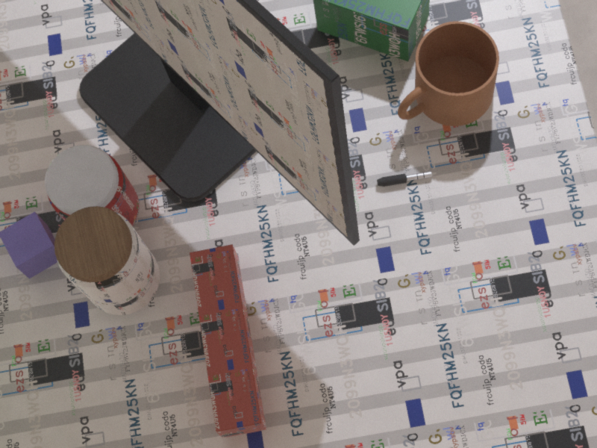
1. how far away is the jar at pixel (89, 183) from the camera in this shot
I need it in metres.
Close to 1.21 metres.
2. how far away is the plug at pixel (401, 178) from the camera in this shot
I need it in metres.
Close to 1.28 metres.
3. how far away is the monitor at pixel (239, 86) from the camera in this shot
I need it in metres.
Close to 1.03 metres.
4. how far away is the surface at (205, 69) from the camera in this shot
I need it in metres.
Close to 1.08 metres.
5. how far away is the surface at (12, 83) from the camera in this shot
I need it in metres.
Close to 1.37 metres.
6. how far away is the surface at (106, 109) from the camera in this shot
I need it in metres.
Close to 1.34 metres.
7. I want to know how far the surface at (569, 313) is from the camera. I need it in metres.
The camera is 1.22 metres from the surface at (569, 313).
